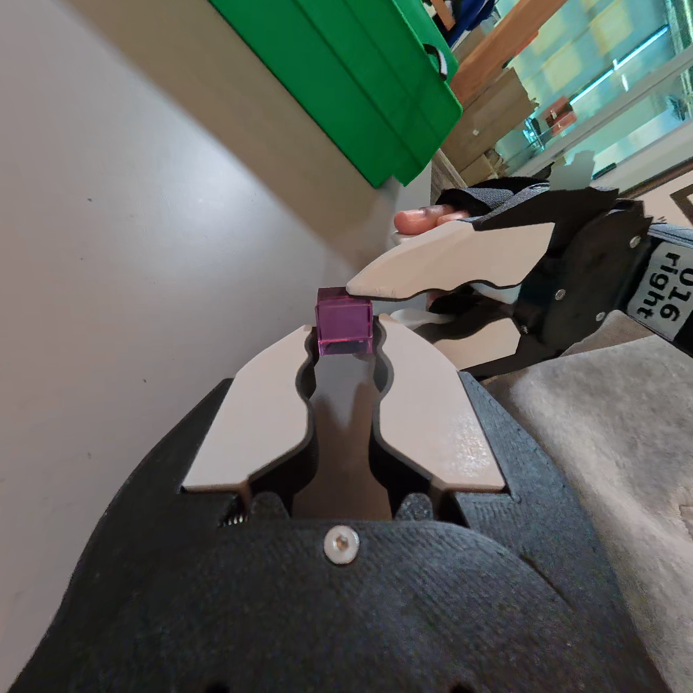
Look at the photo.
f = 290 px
Tell me the distance from the viewpoint to the spot at 285,523. Answer in a sentence.
The camera is 5.3 centimetres from the spot at 285,523.
camera-to-spot at 508,160 minus camera-to-spot at 324,140? Tell me briefly.
Looks like 371.6 centimetres.
how far away is the spot at 35,185 from the camera in this shot
Tell me briefly.
About 11.4 centimetres.
Give the depth of the spot at 428,619 relative to the camera. Tell me briefly.
Close to 4.2 centimetres.
Is it the spot at 242,251 or the spot at 469,263 that's farther from the camera? Answer in a sentence.
That's the spot at 242,251.
